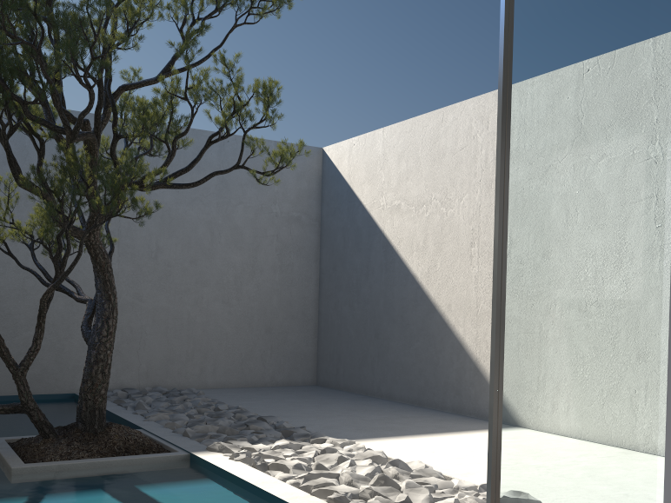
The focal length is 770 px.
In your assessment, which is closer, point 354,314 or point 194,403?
point 194,403

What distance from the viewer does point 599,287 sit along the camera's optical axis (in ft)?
9.26

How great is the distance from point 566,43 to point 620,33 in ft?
0.97

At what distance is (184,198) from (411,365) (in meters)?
2.97

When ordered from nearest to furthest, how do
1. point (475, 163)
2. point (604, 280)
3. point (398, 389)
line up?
point (604, 280) → point (475, 163) → point (398, 389)

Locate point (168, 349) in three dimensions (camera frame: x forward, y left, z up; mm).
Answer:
(7982, 1742, -1023)

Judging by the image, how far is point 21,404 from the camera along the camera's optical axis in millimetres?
4519

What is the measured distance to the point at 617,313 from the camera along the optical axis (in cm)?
287

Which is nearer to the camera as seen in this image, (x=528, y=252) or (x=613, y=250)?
(x=528, y=252)

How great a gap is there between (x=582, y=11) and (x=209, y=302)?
6.02 meters

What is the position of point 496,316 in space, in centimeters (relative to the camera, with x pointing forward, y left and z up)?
(255, -54, -22)

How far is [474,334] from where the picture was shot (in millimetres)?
6519

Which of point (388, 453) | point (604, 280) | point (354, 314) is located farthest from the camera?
point (354, 314)

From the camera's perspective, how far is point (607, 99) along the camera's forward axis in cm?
288

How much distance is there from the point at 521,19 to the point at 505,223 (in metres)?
0.70

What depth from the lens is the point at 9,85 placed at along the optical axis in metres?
3.95

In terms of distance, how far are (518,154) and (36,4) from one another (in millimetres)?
2343

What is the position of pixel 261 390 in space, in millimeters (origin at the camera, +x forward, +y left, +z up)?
(8140, 795, -1485)

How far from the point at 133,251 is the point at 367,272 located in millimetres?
2397

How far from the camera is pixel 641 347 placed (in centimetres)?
293

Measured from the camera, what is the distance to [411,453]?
4.76m

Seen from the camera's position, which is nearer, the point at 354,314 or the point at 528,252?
the point at 528,252

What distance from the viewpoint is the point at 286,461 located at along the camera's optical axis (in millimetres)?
4207
